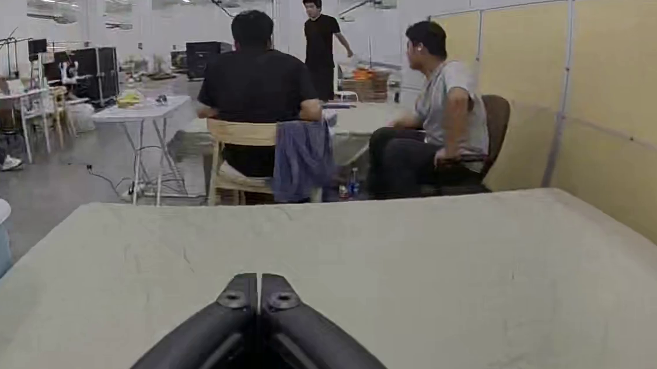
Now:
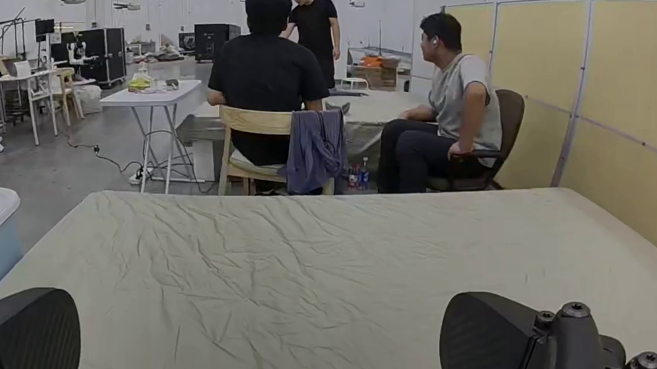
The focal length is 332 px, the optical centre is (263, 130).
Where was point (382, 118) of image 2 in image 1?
[370, 127]
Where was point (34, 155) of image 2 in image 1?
[28, 173]
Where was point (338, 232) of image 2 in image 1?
[321, 236]
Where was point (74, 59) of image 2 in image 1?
[67, 78]
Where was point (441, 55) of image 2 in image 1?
[426, 62]
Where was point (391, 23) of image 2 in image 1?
[381, 37]
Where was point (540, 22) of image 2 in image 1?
[523, 26]
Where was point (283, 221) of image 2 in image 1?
[267, 228]
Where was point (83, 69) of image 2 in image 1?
[75, 87]
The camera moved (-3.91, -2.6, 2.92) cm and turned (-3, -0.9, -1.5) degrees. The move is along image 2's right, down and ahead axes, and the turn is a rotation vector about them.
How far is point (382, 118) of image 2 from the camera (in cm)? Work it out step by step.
Match in image 1: (370, 127)
Lens distortion: small
Corrected for the turn = (370, 127) rotated by (3, 0.9, 1.5) degrees = (376, 112)
Disparity in x = 376 − 382 = -6 px, too small to triangulate
Depth ≈ 211.5 cm
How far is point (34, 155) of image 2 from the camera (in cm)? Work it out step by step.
Match in image 1: (28, 173)
Lens distortion: too large to triangulate
Depth ≈ 277.8 cm
